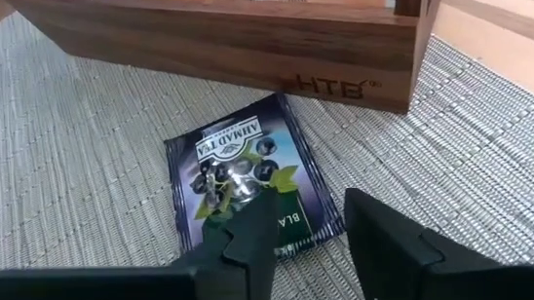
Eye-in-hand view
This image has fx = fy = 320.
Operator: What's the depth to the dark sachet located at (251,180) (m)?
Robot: Roughly 0.137 m.
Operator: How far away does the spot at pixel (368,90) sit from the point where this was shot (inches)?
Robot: Roughly 5.3 in.
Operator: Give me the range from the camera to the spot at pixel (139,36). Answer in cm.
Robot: Roughly 18.3 cm.
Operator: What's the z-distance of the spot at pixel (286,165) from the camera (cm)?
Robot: Roughly 13.8 cm.
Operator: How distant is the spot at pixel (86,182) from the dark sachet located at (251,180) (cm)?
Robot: Roughly 10.7 cm.
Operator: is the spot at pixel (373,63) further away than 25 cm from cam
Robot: Nope.
